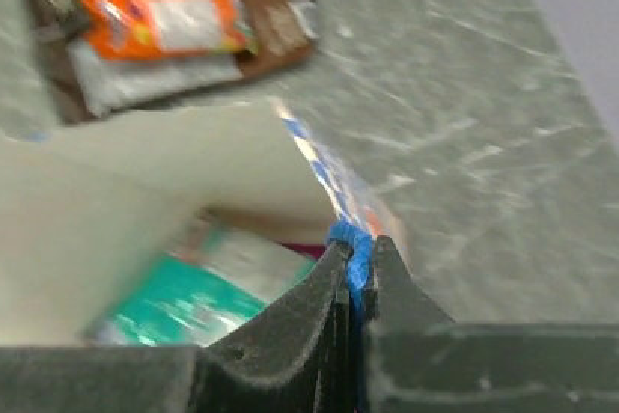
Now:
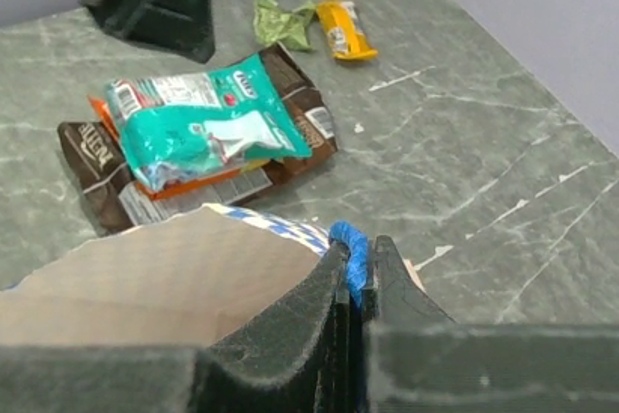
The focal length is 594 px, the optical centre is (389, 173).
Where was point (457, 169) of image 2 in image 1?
[436, 99]
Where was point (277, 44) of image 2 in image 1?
out of view
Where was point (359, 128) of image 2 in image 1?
[346, 32]
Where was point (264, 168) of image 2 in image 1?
[235, 56]
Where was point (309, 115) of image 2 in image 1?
[296, 8]
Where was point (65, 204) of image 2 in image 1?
[15, 46]
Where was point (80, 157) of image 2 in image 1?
out of view
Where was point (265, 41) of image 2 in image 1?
out of view
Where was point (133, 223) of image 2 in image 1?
[80, 83]
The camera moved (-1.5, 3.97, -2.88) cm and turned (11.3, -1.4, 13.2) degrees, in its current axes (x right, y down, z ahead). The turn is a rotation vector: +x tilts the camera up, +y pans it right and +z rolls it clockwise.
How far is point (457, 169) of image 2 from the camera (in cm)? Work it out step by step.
Same point in image 1: (436, 99)
Lens distortion: small
With the camera's turn undone = (436, 99) rotated by (-11.3, 1.4, -13.2) degrees = (446, 205)
Disparity in y = 205 - 169 = 36 px
Pixels from centre = 205 - 173 = 32 px
Depth = (focal length × move down - pixels from centre × move ahead) / disparity = (594 × 3.97 - 32 × (-2.88)) / 36 = (2358.18 - (-92.16)) / 36 = 2450.34 / 36 = 68.1 cm
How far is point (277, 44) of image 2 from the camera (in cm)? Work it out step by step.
Same point in image 1: out of view, so can't triangulate
Estimated depth ≈ 72.1 cm
